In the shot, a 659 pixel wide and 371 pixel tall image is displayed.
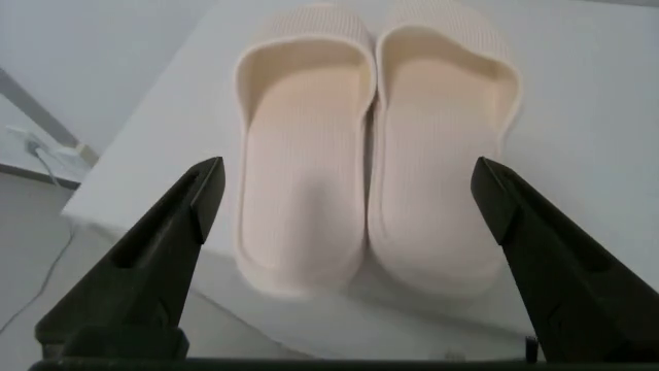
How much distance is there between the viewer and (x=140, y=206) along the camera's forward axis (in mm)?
241

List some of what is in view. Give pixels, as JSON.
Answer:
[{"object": "cream slippers", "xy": [308, 206]}]

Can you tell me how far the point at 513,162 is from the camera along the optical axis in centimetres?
24.7

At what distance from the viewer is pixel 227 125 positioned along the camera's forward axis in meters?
0.277

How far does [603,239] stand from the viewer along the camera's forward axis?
20.9 centimetres

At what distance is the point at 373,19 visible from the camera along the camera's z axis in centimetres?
32.5

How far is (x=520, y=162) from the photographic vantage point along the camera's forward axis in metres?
0.246

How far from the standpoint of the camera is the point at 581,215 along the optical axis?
8.61 inches
